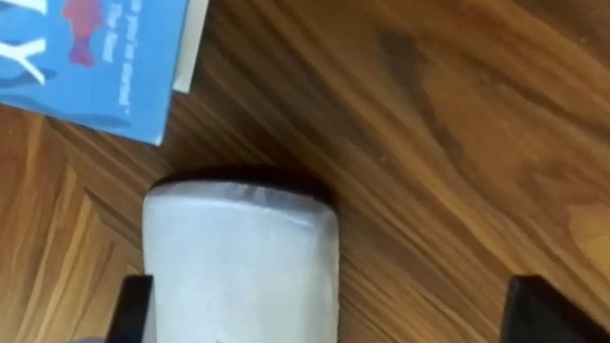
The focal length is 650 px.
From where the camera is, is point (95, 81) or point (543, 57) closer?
point (95, 81)

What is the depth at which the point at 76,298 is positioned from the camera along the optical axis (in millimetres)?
239

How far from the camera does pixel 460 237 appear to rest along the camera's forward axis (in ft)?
0.703

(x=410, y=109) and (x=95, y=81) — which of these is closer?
(x=95, y=81)

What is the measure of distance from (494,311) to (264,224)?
0.319 ft

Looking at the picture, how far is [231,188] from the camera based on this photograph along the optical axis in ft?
0.598

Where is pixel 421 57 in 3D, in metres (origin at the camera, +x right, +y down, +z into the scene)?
(0.030, -0.030, 0.184)

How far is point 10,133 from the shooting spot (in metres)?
0.202

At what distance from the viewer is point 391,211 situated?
0.691 feet

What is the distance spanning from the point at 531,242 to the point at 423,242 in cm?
3.2

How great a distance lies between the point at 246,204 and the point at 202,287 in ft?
0.106

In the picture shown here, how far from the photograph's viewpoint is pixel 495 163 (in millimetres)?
200

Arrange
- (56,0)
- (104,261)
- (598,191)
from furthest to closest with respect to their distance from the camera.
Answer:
(104,261)
(598,191)
(56,0)

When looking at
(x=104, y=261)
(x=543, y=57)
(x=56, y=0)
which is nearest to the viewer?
(x=56, y=0)

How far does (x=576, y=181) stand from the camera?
20.2 centimetres

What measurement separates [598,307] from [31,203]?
194mm

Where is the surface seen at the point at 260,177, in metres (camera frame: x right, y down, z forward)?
(-0.014, 0.002, 0.201)

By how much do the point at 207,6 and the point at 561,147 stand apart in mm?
106

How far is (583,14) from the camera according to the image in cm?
17.7

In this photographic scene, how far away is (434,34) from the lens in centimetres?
18.1

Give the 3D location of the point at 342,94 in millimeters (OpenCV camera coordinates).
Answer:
(10, -22, 191)

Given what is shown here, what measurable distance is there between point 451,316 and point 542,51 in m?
0.096
